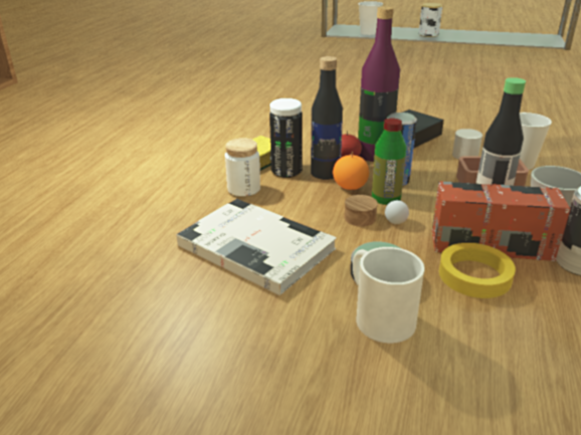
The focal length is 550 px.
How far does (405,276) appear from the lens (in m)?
0.728

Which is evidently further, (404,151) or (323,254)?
(404,151)

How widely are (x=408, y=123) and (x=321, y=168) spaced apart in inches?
7.48

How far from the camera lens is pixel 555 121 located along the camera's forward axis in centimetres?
133.5

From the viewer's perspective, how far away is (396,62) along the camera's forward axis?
1065 mm

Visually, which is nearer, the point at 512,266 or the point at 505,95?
the point at 512,266

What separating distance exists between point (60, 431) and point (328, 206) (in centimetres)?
57.2

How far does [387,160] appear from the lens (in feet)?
3.126

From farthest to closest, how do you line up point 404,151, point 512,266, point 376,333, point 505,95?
point 404,151
point 505,95
point 512,266
point 376,333

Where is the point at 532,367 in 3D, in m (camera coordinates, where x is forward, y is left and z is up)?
(0.666, -0.289, -0.179)

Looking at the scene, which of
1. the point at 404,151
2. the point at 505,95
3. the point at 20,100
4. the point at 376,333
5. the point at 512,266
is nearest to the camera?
the point at 376,333

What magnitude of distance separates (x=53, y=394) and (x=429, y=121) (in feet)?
3.103

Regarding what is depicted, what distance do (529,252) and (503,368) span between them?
24.7cm

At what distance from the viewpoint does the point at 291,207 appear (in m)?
0.994

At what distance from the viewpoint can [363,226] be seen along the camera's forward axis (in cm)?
93.7

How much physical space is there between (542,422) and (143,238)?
630 mm

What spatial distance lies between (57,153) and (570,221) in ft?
3.334

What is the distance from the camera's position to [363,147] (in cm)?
114.8

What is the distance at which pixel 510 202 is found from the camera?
2.673ft

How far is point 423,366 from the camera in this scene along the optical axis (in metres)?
0.668

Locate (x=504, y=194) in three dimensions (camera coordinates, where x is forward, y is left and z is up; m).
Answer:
(0.836, -0.322, 0.035)

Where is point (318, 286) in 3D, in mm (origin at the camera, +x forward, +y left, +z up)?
(799, -40, -100)
